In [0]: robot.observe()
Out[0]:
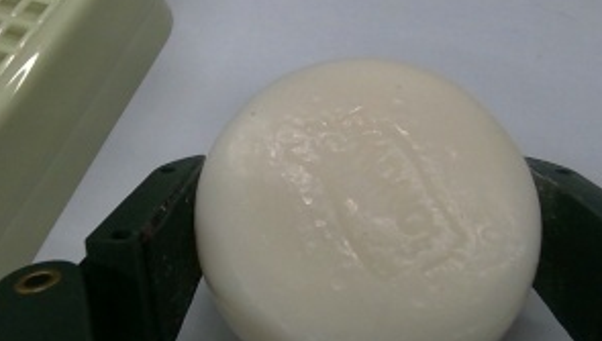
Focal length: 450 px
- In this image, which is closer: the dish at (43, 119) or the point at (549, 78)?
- Between the point at (549, 78) and the dish at (43, 119), the nearer to the camera turns out to be the dish at (43, 119).
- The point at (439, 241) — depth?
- Looking through the camera, the point at (439, 241) is about 0.071 m away.
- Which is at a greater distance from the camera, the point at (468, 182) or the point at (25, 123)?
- Looking at the point at (468, 182) and the point at (25, 123), the one further back is the point at (25, 123).
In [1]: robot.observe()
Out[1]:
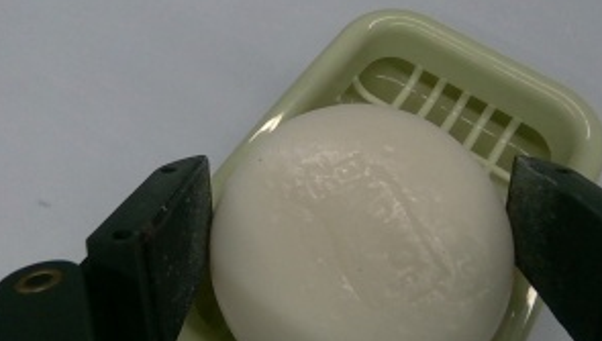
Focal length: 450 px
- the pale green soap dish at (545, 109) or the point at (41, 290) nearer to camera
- The pale green soap dish at (545, 109) and the point at (41, 290) differ in depth, and the closer of them is the point at (41, 290).
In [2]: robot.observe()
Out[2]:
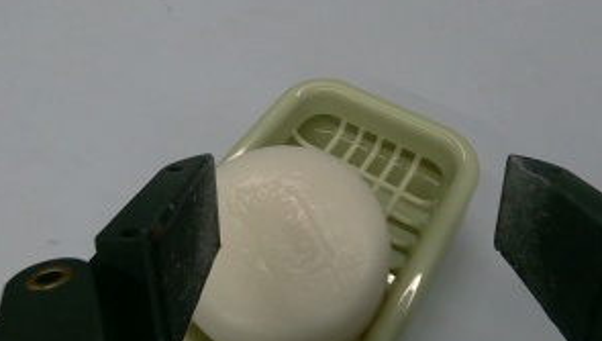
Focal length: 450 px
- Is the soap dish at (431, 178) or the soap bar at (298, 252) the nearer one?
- Checking the soap dish at (431, 178) against the soap bar at (298, 252), the one with less depth is the soap bar.
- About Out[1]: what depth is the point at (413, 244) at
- The point at (413, 244) lies at roughly 0.074 m from the camera.
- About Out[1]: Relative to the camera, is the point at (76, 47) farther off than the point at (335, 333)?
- yes
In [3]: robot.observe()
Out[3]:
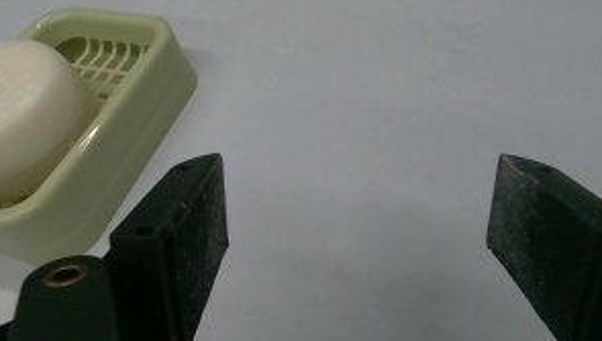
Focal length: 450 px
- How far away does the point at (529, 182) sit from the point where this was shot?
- The distance between the lens and the point at (529, 182) is 0.086 m.
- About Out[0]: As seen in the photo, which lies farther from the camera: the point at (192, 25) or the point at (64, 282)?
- Between the point at (192, 25) and the point at (64, 282), the more distant from the lens is the point at (192, 25).
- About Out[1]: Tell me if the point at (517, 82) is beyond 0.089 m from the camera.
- yes
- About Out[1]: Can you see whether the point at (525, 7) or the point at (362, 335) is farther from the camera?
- Comparing the point at (362, 335) and the point at (525, 7), the more distant object is the point at (525, 7).
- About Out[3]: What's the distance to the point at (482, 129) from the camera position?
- The distance between the camera and the point at (482, 129) comes out to 0.191 m.
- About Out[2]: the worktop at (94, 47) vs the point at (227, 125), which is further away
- Of the two, the worktop at (94, 47) and the point at (227, 125), the farther is the worktop at (94, 47).
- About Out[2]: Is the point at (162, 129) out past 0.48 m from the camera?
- no
